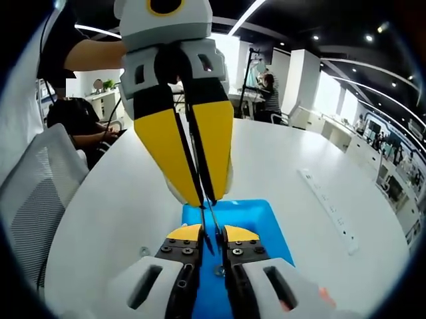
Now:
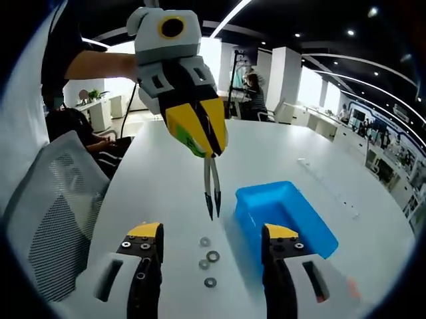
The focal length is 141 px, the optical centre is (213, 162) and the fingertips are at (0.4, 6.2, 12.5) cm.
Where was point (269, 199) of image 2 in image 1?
[243, 218]
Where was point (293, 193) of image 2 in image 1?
[268, 215]
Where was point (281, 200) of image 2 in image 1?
[256, 222]
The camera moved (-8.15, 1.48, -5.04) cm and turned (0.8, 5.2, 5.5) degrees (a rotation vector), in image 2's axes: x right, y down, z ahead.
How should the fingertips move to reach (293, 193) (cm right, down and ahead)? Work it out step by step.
Match in image 1: (268, 215)
Lens distortion: too large to triangulate
Depth by eye ≈ 23.3 cm
Right of the camera ≈ 15.3 cm
Down from the camera ≈ 5.8 cm
Offset = (right, down, depth) − fingertips = (15.3, 5.8, 23.3) − (0.4, 6.2, 12.5) = (14.9, -0.4, 10.8) cm
If I closed now, would that point be between the fingertips? no
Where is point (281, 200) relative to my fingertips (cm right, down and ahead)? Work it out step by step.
Match in image 1: (256, 222)
Lens distortion: too large to triangulate
Depth by eye ≈ 25.7 cm
Right of the camera ≈ 13.9 cm
Down from the camera ≈ 7.7 cm
Offset = (right, down, depth) − fingertips = (13.9, 7.7, 25.7) − (0.4, 6.2, 12.5) = (13.5, 1.5, 13.2) cm
If I closed now, would that point be between the fingertips? no
